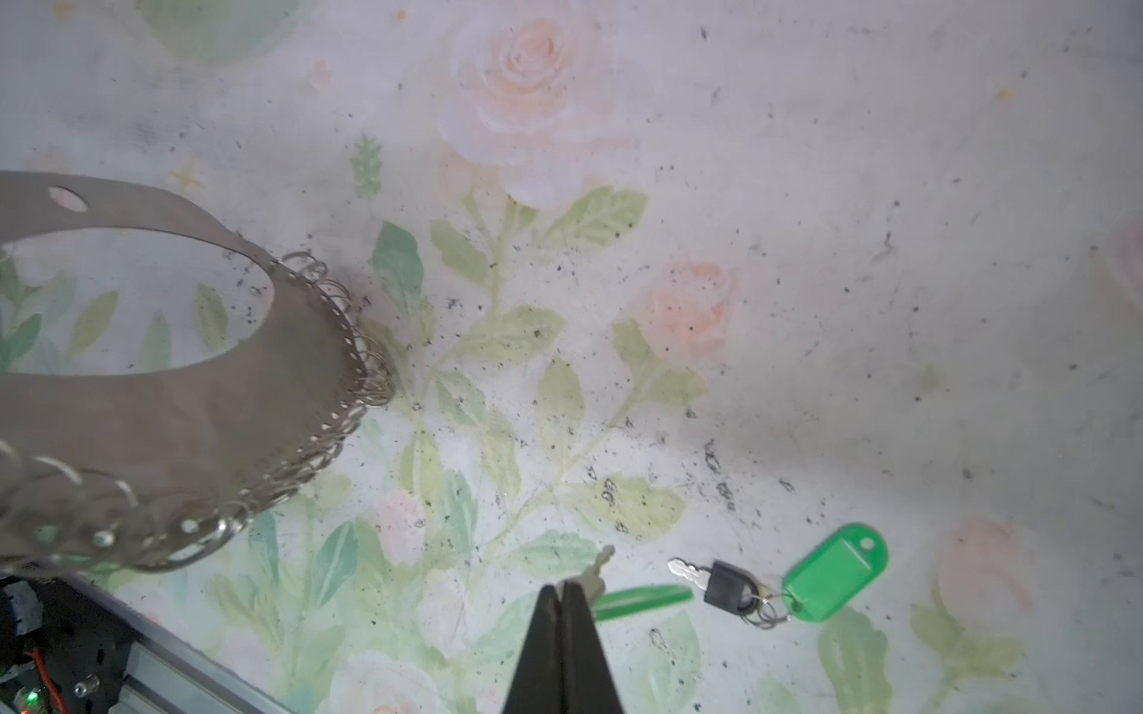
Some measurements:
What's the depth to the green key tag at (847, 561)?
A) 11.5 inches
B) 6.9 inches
B

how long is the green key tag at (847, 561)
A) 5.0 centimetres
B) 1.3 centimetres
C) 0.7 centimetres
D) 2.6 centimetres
A

